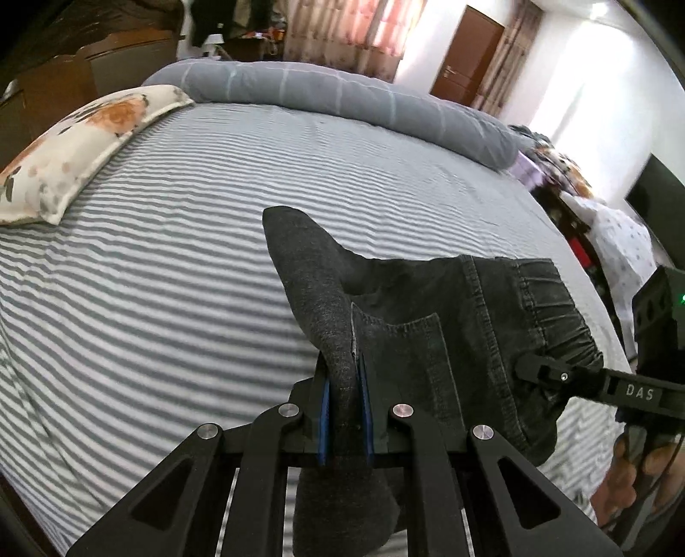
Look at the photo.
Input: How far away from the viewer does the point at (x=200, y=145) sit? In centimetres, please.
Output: Close to 39.0cm.
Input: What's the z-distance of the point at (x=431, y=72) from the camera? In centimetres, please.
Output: Looks like 220.3cm.
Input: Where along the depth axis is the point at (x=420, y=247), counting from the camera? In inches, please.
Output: Roughly 14.2in from the viewpoint.
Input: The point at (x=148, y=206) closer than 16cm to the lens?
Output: nope
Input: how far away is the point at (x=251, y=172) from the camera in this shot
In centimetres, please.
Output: Roughly 36.9cm from the viewpoint.
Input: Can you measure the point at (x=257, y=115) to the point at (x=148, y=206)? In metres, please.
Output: Somewhere around 0.427m.
